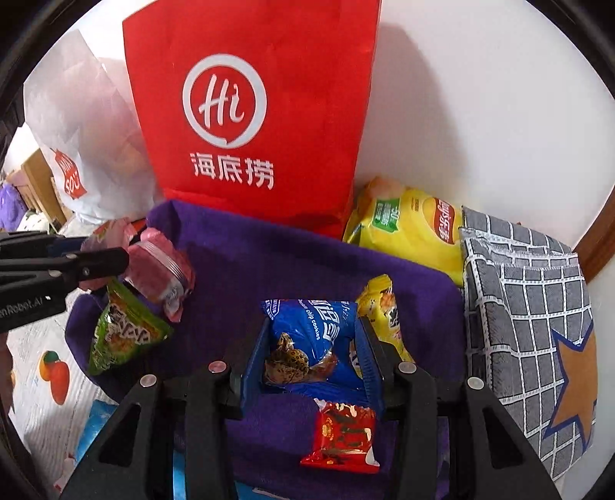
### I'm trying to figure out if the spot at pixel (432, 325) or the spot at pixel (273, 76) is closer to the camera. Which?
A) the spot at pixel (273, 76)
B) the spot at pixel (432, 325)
A

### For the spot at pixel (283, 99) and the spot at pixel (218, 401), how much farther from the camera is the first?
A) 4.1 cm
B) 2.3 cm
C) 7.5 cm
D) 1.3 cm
C

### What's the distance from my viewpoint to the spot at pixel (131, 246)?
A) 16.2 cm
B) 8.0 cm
A

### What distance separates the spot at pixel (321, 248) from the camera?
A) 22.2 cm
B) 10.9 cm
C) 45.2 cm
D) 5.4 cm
A

